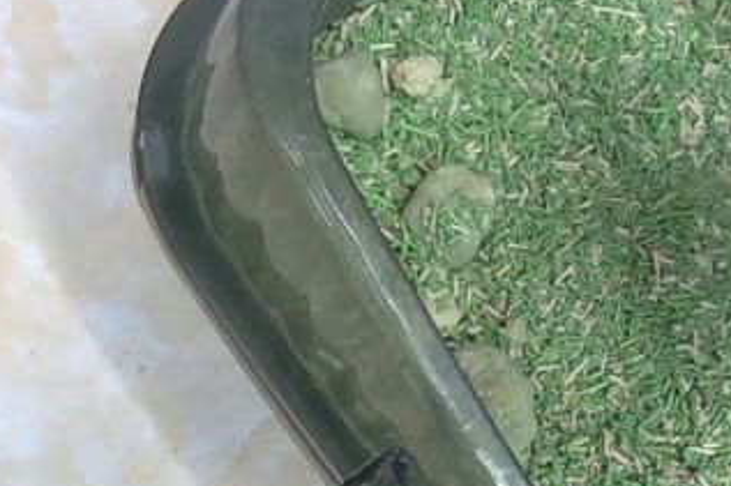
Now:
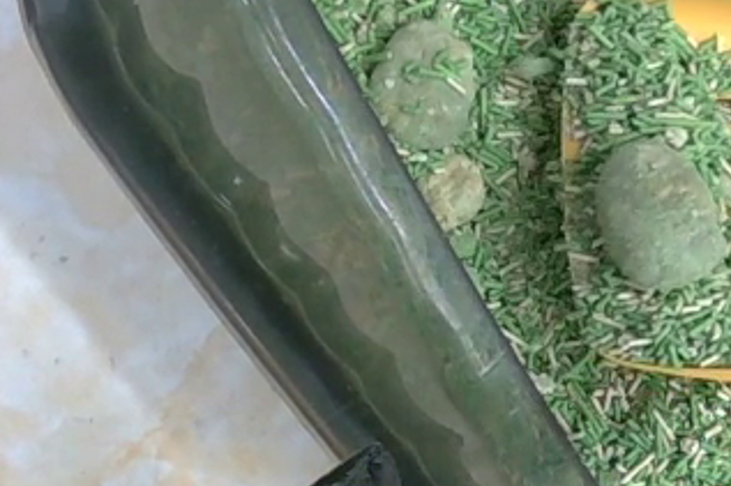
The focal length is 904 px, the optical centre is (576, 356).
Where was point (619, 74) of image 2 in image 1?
[594, 218]
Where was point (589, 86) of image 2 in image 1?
[569, 226]
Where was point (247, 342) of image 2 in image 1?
[287, 420]
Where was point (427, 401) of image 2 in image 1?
[424, 460]
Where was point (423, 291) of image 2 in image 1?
[420, 369]
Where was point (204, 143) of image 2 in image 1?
[262, 267]
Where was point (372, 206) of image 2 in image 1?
[383, 305]
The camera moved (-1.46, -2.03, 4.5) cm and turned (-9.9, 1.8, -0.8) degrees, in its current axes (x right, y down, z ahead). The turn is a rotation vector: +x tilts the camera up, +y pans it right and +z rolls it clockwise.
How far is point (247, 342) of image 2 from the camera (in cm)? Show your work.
Match in image 1: (287, 420)
Lens distortion: small
Without the rotation = (287, 420) rotated by (9.9, -1.8, 0.8) degrees = (255, 259)
Parallax in y = 259 - 342 = -83 px
Pixels from centre = 259 - 356 = -97 px
Depth = (focal length * move down - pixels from centre * move ahead) / parallax = (904 * (-2.03) - (-97) * 4.5) / (-83) = (-1835.12 - (-436.5)) / (-83) = -1398.62 / (-83) = 16.9 cm
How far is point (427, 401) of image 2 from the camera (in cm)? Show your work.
Match in image 1: (424, 460)
Lens distortion: small
Without the rotation = (424, 460) rotated by (9.9, -1.8, 0.8) degrees = (395, 301)
Parallax in y = 301 - 401 = -100 px
Pixels from centre = 301 - 356 = -55 px
Depth = (focal length * move down - pixels from centre * move ahead) / parallax = (904 * (-2.03) - (-55) * 4.5) / (-100) = (-1835.12 - (-247.5)) / (-100) = -1587.62 / (-100) = 15.9 cm
